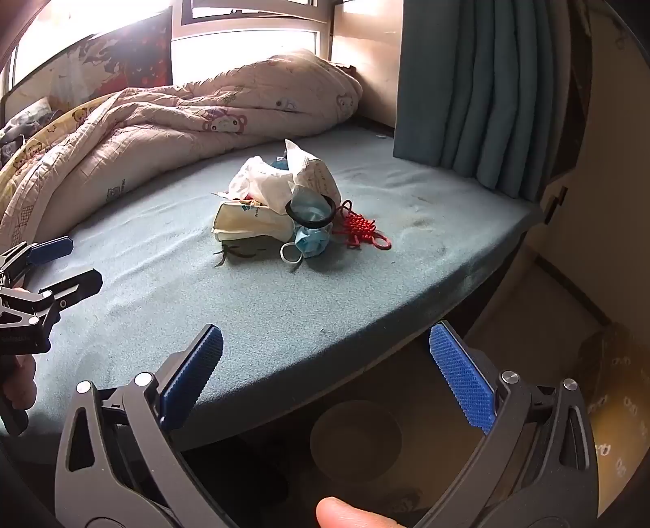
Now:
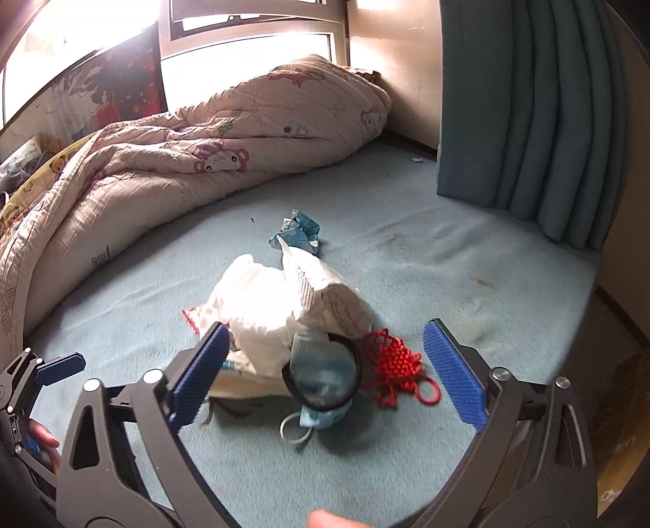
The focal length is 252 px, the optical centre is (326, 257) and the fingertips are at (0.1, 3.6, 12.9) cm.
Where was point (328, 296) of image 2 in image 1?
[315, 170]
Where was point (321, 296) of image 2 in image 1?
[312, 164]
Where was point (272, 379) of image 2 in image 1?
[277, 218]
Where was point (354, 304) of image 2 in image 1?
[330, 183]
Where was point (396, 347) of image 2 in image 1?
[358, 217]
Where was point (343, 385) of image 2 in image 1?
[324, 216]
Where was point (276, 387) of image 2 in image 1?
[279, 226]
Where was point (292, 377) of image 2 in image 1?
[292, 210]
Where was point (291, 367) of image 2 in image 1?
[292, 204]
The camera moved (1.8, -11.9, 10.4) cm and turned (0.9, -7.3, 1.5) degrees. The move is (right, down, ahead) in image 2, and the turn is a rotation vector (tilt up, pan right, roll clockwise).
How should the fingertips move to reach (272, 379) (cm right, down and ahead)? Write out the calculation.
Match in image 1: (277, 218)
Lens distortion: too large to triangulate
Depth ≈ 14.9 cm
Right of the camera ≈ -3.5 cm
Down from the camera ≈ 8.1 cm
Offset = (right, down, depth) - fingertips = (-3.5, 8.1, 14.9) - (0.1, 3.6, 12.9) = (-3.6, 4.5, 2.0) cm
If I closed now, would that point be between the fingertips? no
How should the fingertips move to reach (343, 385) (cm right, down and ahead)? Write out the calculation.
Match in image 1: (324, 216)
Lens distortion: too large to triangulate
Depth ≈ 14.3 cm
Right of the camera ≈ 1.1 cm
Down from the camera ≈ 8.0 cm
Offset = (right, down, depth) - fingertips = (1.1, 8.0, 14.3) - (0.1, 3.6, 12.9) = (1.0, 4.4, 1.4) cm
If I closed now, would that point be between the fingertips? no
